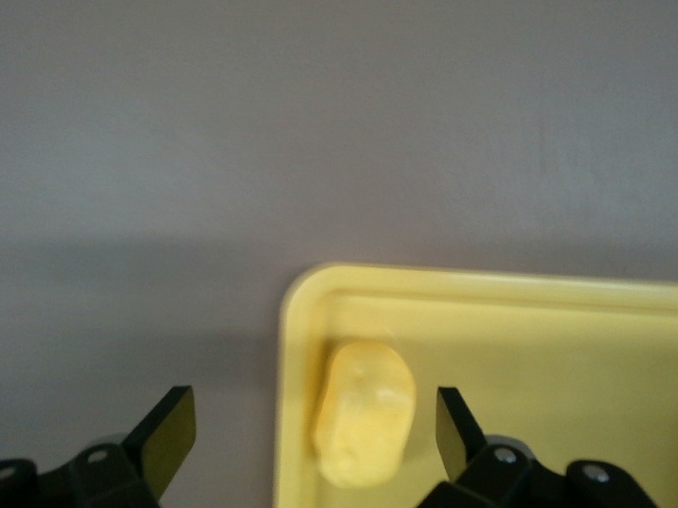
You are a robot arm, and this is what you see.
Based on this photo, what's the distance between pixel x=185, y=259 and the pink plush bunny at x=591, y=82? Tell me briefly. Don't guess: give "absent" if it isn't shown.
absent
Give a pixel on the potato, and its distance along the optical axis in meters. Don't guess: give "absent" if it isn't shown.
x=364, y=412, 0.255 m
